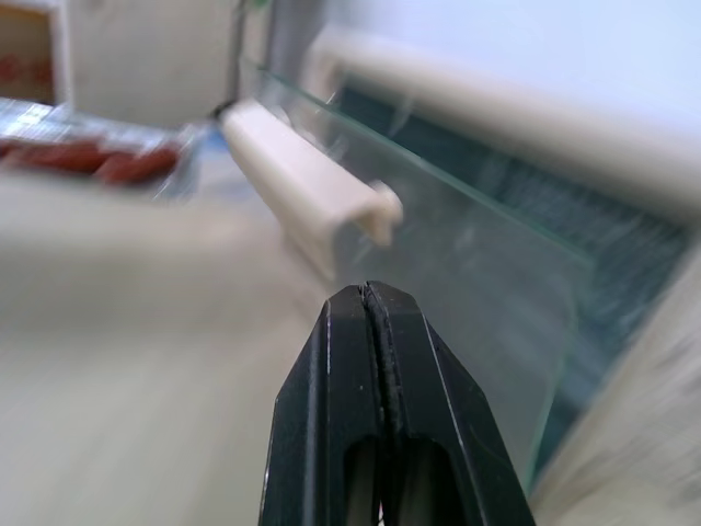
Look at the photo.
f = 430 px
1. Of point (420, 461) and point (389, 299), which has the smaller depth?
Point (420, 461).
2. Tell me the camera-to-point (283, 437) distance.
0.061 m.
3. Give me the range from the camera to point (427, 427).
0.057 m.
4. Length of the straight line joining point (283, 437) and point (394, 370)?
0.019 m.
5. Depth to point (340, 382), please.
0.064 m.
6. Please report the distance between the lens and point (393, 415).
0.060 m.
